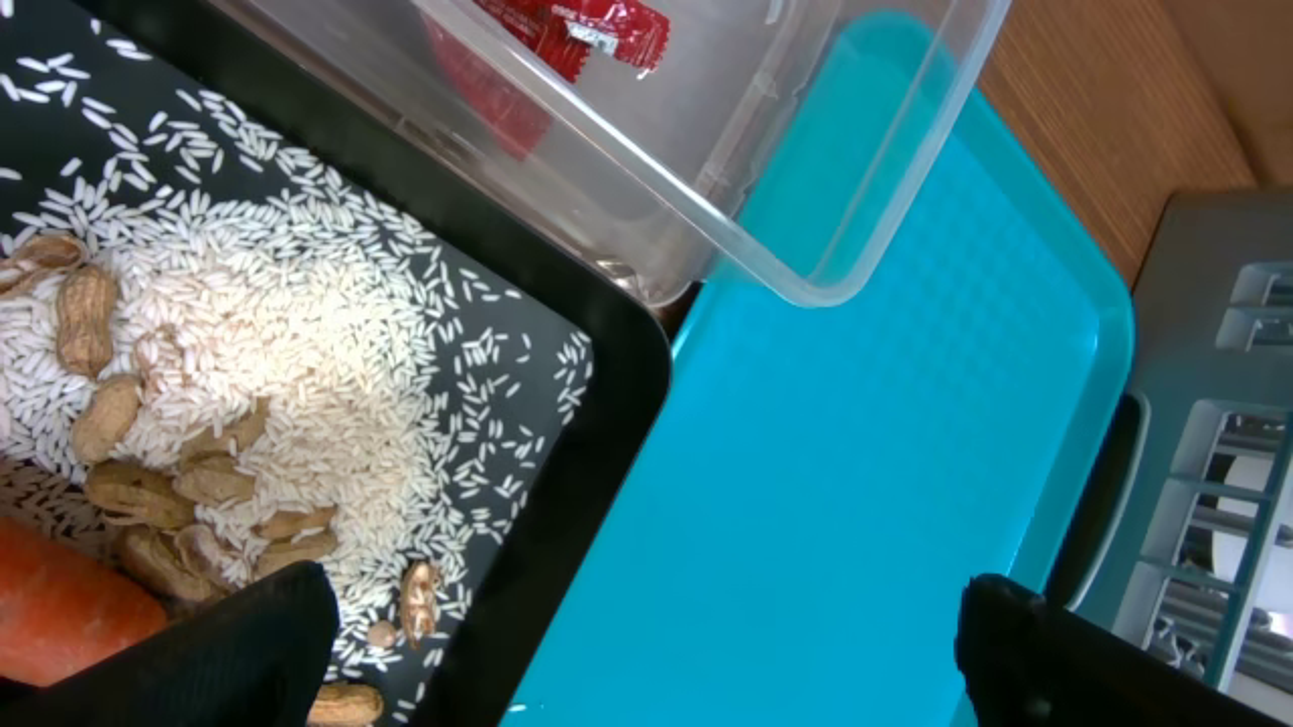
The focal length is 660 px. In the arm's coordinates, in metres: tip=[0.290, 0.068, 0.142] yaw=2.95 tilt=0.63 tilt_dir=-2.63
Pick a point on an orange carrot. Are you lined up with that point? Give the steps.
Orange carrot: pixel (77, 612)
Where the gripper would land, going straight down: (434, 434)
Error right in the picture ≈ -0.091 m
Error up in the picture ≈ -0.034 m
Picture right, in the arm's axes = (cos(yaw), sin(yaw)) = (cos(2.95), sin(2.95)) = (-0.982, 0.190)
Picture up, in the arm's axes = (-sin(yaw), cos(yaw)) = (-0.190, -0.982)
Move = error right * picture right + error up * picture up = -0.091 * (-0.982, 0.190) + (-0.034) * (-0.190, -0.982) = (0.096, 0.016) m
Goal = tip + move = (0.290, 0.068) + (0.096, 0.016) = (0.386, 0.084) m
Distance to move = sqrt(0.096^2 + 0.016^2) = 0.097 m
Lined up (within 0.02 m)? 0.097 >= 0.02, so no
